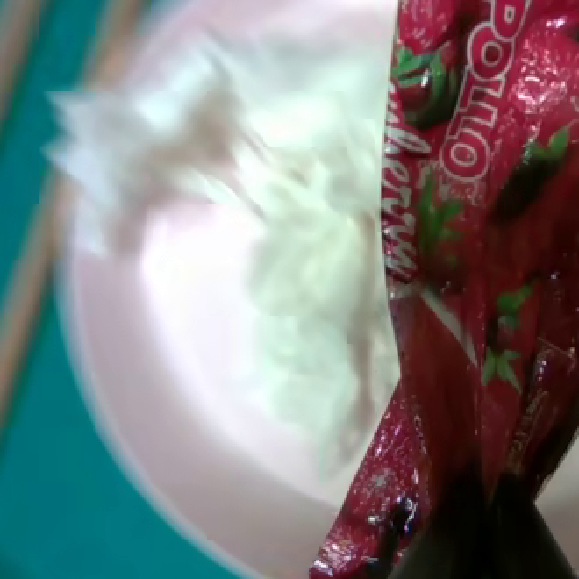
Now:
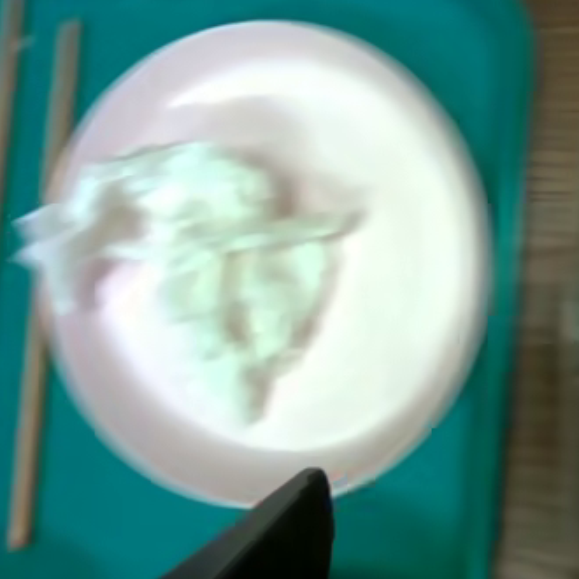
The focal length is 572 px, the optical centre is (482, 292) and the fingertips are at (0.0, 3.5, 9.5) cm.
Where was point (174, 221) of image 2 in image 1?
[302, 163]
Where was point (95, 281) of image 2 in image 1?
[140, 217]
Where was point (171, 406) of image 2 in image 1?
[213, 422]
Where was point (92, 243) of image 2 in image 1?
[158, 162]
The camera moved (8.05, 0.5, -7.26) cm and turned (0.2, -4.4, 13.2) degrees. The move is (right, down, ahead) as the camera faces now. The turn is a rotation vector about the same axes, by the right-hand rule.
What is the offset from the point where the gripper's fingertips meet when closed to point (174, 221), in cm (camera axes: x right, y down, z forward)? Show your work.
In image 1: (302, 163)
Lens distortion: small
With the camera's turn undone = (302, 163) rotated by (-0.2, 4.4, -13.2) degrees = (325, 206)
Parallax in x = 325 - 174 = 151 px
Pixels from centre = 325 - 482 = -157 px
Depth = (focal length × move right - pixels from centre × move ahead) / parallax = (572 × 8.05 - (-157) × (-7.26)) / 151 = (4604.6 - 1139.82) / 151 = 3464.78 / 151 = 22.9 cm
Right of the camera ≈ -12.5 cm
Down from the camera ≈ -2.8 cm
Offset = (right, down, depth) - fingertips = (-12.5, -2.8, 22.9) - (0.0, 3.5, 9.5) = (-12.5, -6.3, 13.4) cm
Between the fingers? no
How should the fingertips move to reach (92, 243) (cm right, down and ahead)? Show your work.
In image 1: (158, 162)
Lens distortion: small
With the camera's turn undone = (158, 162) rotated by (-0.2, 4.4, -13.2) degrees = (194, 239)
Parallax in x = 194 - 92 = 102 px
Pixels from centre = 194 - 482 = -288 px
Depth = (focal length × move right - pixels from centre × move ahead) / parallax = (572 × 8.05 - (-288) × (-7.26)) / 102 = (4604.6 - 2090.88) / 102 = 2513.72 / 102 = 24.6 cm
Right of the camera ≈ -17.0 cm
Down from the camera ≈ -2.1 cm
Offset = (right, down, depth) - fingertips = (-17.0, -2.1, 24.6) - (0.0, 3.5, 9.5) = (-17.0, -5.6, 15.1) cm
Between the fingers? no
